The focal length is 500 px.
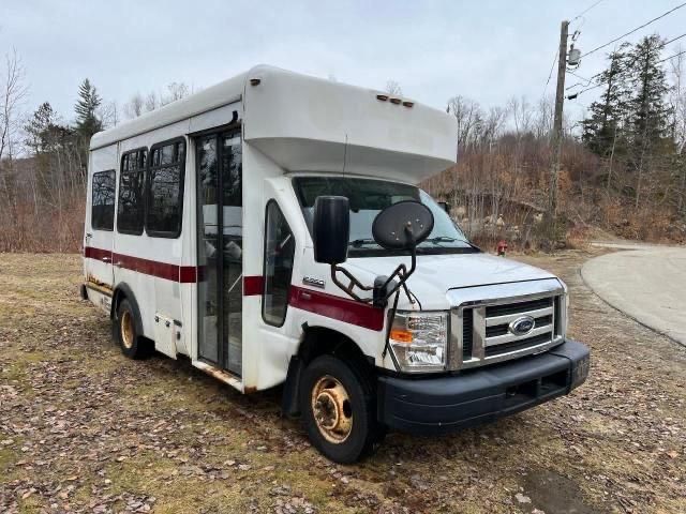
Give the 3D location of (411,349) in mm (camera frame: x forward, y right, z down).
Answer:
(3193, 433, 590)

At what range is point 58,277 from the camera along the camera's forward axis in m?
12.9

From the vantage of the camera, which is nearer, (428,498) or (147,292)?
(428,498)

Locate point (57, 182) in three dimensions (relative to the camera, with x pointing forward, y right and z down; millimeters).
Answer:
(36969, -21052, -5490)

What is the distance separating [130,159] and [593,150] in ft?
162

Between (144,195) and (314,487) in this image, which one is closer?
(314,487)

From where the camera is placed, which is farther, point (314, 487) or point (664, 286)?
point (664, 286)

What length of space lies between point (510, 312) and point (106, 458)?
128 inches

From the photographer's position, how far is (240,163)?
14.3ft

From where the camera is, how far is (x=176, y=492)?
343 cm

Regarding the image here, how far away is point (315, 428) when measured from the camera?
3.91 meters

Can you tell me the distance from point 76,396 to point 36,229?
1750cm

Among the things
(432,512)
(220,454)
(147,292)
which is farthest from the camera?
(147,292)

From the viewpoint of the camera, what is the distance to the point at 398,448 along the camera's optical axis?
407 cm

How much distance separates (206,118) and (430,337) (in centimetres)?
300

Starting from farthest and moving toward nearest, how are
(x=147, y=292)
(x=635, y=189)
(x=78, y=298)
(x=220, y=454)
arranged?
1. (x=635, y=189)
2. (x=78, y=298)
3. (x=147, y=292)
4. (x=220, y=454)

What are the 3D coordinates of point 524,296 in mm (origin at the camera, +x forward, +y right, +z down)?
(3607, 1307, 281)

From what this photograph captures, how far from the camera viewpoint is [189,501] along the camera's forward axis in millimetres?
3324

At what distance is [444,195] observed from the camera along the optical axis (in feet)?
79.7

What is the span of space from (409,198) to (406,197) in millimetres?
37

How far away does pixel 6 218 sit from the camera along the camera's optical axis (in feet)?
66.5

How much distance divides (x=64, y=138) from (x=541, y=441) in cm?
5069

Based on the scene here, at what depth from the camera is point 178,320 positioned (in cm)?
519
